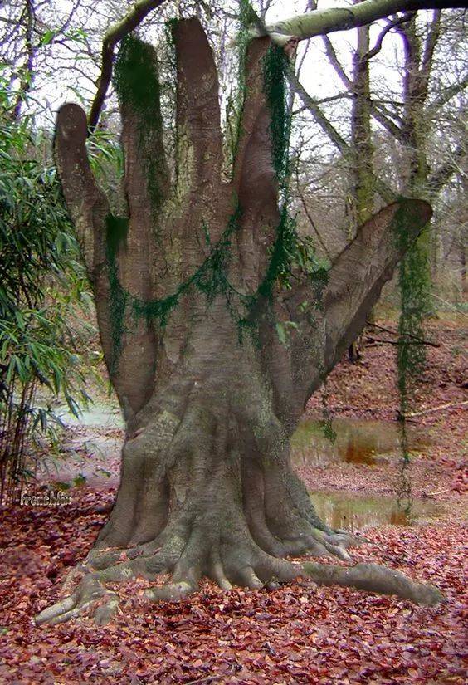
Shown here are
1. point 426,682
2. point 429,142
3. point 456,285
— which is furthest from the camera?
point 456,285

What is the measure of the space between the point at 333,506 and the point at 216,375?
5174 millimetres

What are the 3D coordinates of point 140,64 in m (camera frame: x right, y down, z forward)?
(-0.61, -1.82, 4.94)

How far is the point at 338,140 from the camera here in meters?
14.3

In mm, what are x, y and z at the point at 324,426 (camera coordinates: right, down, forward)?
(707, 658, 5930)

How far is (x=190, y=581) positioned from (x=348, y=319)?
2161mm

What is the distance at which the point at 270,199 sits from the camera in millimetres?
4781

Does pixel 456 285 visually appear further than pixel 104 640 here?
Yes

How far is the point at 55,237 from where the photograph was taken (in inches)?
241

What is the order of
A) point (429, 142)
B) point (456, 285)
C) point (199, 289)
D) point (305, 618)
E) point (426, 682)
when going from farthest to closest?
point (456, 285), point (429, 142), point (199, 289), point (305, 618), point (426, 682)

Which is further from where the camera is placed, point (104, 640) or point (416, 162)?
point (416, 162)

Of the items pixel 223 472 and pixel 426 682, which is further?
pixel 223 472

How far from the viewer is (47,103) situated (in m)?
6.25

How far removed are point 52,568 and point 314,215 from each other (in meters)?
11.9

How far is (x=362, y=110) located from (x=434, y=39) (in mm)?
2011

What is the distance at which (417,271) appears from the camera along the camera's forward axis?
217 inches

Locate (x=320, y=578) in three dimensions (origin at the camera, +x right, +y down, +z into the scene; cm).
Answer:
(51, 139, 445)

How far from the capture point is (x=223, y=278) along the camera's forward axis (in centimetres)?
473

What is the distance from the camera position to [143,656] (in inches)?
138

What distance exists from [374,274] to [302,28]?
5.64ft

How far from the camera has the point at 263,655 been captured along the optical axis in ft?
11.5

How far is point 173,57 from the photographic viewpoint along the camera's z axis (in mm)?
4816

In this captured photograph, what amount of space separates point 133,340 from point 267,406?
0.99m
